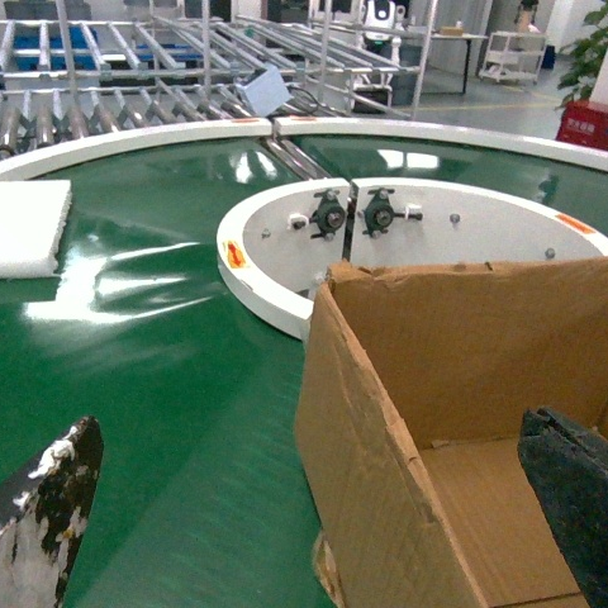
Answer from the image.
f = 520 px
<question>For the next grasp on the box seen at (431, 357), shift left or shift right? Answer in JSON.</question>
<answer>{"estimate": "right"}</answer>
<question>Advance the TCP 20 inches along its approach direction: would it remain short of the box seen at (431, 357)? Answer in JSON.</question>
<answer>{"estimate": false}</answer>
